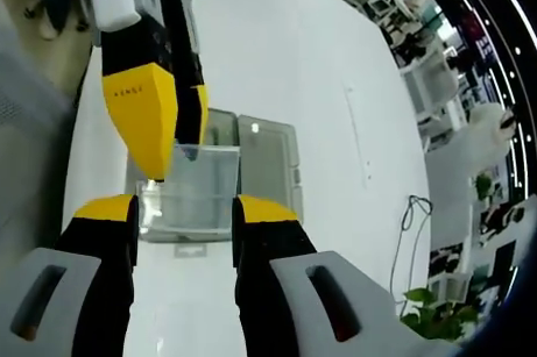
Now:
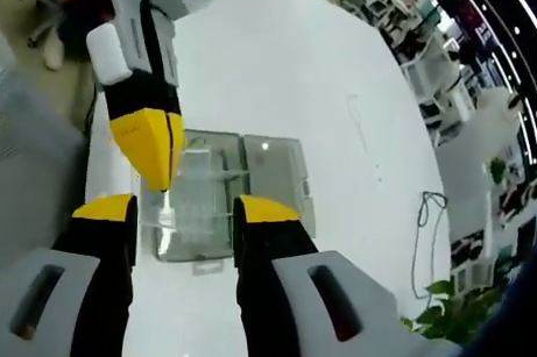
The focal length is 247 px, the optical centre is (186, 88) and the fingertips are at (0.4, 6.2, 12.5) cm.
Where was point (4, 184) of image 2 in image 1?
out of view
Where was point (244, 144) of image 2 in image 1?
[237, 125]
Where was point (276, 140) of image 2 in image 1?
[271, 124]
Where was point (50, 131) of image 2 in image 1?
[37, 95]
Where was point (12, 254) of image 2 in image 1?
out of view
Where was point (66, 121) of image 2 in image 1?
[56, 87]
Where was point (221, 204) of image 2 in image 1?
[210, 185]
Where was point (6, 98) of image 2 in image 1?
out of view
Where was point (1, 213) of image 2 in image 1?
out of view
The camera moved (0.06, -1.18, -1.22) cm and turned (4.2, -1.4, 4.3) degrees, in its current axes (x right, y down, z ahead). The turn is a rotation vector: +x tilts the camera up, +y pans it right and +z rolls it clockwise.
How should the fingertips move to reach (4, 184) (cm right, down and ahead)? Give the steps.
Same point in image 1: out of view, so can't triangulate
Depth ≈ 16.8 cm
Right of the camera ≈ -16.7 cm
Down from the camera ≈ 8.8 cm
Offset = (right, down, depth) - fingertips = (-16.7, 8.8, 16.8) - (0.4, 6.2, 12.5) = (-17.1, 2.6, 4.3) cm
Between the fingers? no
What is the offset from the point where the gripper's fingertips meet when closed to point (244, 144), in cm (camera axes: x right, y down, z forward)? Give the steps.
Same point in image 1: (237, 125)
Lens distortion: small
Corrected for the turn = (237, 125) rotated by (-4.2, 1.4, -4.3) degrees = (247, 140)
Shift in y = 140 - 144 = -4 px, too small to triangulate
Depth ≈ 31.4 cm
Right of the camera ≈ 7.6 cm
Down from the camera ≈ 7.5 cm
Offset = (right, down, depth) - fingertips = (7.6, 7.5, 31.4) - (0.4, 6.2, 12.5) = (7.2, 1.3, 18.9) cm
Between the fingers? no
